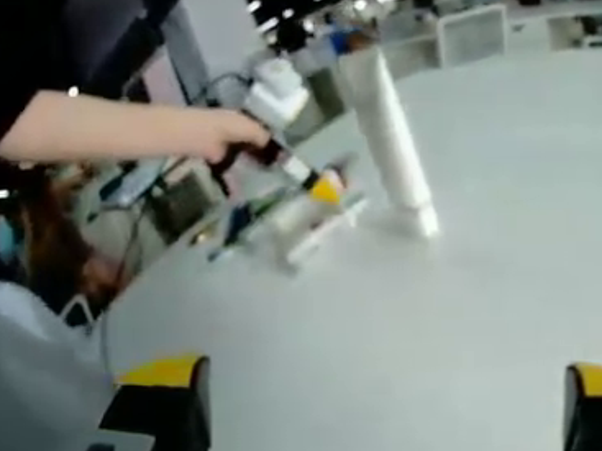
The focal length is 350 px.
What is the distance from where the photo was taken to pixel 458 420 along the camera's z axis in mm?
168

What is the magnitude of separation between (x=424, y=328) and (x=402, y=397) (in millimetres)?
59

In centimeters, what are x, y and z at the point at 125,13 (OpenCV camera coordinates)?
(-41.7, -43.6, 59.1)

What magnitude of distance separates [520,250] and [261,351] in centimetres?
24.6

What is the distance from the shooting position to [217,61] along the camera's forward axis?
4.296m

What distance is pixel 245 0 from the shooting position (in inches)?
173.95

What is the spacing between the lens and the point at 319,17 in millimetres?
4903

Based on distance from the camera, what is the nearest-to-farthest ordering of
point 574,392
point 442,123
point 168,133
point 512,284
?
point 574,392
point 512,284
point 168,133
point 442,123

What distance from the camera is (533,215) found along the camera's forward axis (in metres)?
0.270

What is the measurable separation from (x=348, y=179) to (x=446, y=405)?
15.87 inches

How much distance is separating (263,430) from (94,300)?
181.1cm

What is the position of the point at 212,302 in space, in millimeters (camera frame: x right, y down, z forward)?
(-113, 95, 421)

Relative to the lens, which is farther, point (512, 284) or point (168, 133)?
point (168, 133)

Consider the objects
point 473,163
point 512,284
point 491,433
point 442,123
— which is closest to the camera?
point 491,433

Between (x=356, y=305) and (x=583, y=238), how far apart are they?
20.4 centimetres

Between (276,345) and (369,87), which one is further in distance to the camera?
(276,345)

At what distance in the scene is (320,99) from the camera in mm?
3840

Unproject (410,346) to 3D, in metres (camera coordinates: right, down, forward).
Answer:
(0.076, 0.089, 0.233)

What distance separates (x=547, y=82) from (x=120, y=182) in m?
1.134

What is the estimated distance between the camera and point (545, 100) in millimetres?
458

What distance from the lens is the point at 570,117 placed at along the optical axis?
0.377 metres

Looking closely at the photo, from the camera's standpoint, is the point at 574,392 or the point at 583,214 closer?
the point at 574,392

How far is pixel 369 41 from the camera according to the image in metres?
2.871
